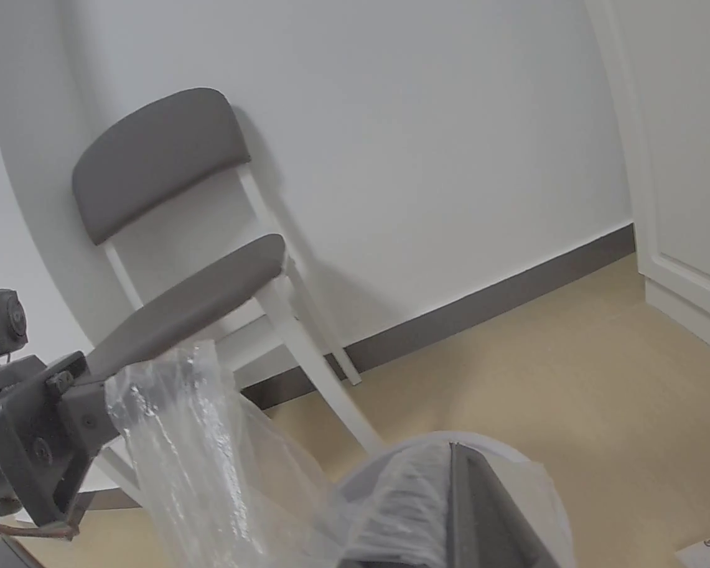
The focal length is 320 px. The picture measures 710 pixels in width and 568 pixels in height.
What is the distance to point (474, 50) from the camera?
56.0cm

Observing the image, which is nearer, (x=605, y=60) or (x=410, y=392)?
(x=605, y=60)

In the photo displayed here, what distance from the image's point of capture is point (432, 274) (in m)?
0.76

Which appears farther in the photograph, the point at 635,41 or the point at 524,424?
the point at 524,424

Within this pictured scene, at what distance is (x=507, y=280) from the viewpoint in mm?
752

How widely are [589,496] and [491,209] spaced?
609mm

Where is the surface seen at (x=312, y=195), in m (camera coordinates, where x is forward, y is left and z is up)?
(0.713, 0.099, 0.193)

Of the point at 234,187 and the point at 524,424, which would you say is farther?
the point at 234,187

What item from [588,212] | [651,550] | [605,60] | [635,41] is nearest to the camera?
[651,550]

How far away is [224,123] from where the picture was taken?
1.999 ft

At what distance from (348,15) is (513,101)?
1.318 ft

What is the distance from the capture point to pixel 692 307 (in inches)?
14.61

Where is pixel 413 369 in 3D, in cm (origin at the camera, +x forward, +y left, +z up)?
(78.0, -14.0, -21.3)

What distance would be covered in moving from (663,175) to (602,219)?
14.14 inches

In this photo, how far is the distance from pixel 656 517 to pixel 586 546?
0.10 m

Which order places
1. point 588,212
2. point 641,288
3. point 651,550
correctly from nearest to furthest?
point 651,550
point 641,288
point 588,212

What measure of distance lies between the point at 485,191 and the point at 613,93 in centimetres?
34.6

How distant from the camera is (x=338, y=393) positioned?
410 millimetres

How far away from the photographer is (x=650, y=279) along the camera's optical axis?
484mm

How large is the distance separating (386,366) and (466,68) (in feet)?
2.45

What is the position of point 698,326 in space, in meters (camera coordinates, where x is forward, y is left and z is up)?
(0.367, -0.613, -0.081)

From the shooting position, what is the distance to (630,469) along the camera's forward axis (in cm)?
30.2

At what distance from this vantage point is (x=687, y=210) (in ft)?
1.04
